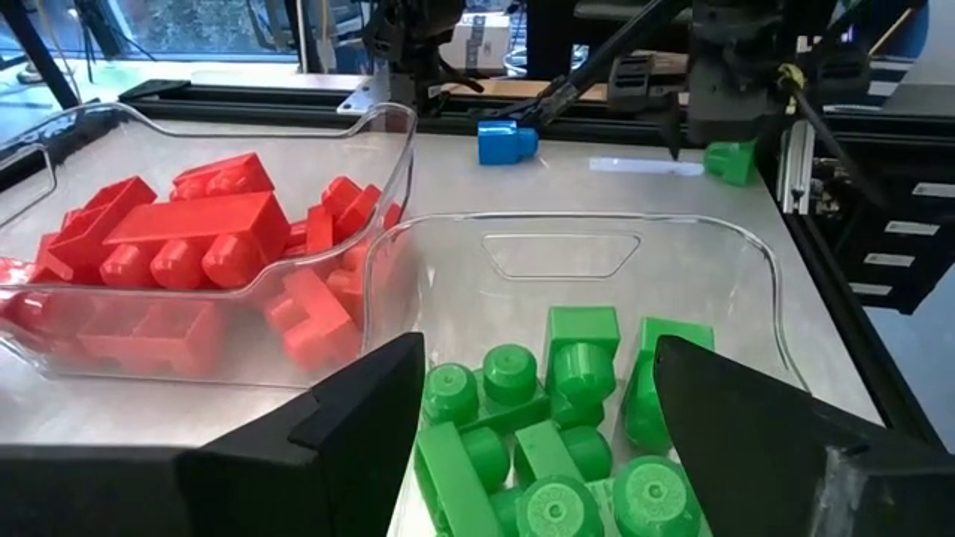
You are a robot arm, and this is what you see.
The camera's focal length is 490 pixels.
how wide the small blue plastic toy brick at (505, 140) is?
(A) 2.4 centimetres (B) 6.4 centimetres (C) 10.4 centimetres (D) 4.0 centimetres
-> D
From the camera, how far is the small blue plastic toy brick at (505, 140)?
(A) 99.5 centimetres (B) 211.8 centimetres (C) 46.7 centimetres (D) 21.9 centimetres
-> C
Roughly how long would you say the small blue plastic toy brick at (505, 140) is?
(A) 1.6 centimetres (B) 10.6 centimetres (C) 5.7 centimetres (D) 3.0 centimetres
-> C
